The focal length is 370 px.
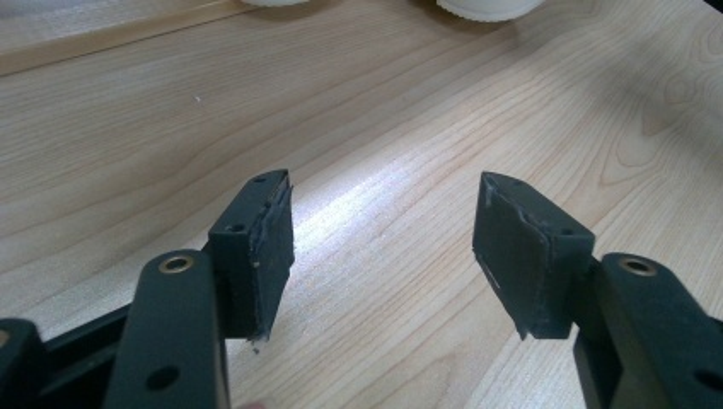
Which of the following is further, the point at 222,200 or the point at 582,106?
the point at 582,106

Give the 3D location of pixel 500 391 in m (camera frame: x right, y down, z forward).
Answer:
(0.052, 0.070, 0.139)

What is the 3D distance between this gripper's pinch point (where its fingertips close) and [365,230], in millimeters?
52

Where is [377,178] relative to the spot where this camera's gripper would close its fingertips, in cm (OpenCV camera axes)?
(0.3, -0.8, 6.5)

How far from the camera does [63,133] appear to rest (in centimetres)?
14.5

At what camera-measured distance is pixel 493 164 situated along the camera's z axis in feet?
0.64

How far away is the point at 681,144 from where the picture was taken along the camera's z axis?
25.1cm

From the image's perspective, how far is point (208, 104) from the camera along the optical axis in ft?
0.55

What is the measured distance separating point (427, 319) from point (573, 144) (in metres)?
0.15

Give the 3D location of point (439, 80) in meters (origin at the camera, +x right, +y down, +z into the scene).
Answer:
(0.046, -0.073, 0.219)

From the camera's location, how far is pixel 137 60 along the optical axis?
0.17 metres

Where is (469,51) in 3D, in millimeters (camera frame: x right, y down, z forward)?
(71, -100, 241)

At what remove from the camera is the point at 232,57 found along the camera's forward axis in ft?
0.61

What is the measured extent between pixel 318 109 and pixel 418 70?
0.238 feet

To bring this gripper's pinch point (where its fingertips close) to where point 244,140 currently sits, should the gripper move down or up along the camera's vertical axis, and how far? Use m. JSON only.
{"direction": "up", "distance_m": 0.024}

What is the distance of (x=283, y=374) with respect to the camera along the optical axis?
0.404 feet

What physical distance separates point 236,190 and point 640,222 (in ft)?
0.70

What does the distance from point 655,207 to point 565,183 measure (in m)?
0.06

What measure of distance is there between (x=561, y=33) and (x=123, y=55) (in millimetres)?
297

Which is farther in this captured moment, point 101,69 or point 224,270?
point 101,69

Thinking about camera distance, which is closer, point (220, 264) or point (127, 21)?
point (220, 264)

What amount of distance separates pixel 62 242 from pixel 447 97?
19.1 centimetres

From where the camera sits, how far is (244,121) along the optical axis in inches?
6.67

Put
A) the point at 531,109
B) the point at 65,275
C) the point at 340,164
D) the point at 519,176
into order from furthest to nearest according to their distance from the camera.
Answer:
the point at 531,109 > the point at 519,176 > the point at 340,164 > the point at 65,275

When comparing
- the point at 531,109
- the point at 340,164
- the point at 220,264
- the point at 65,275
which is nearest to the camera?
the point at 220,264

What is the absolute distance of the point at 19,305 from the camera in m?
0.11

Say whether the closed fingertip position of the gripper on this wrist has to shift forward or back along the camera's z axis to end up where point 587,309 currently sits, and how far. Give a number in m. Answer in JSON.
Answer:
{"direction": "back", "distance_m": 0.035}
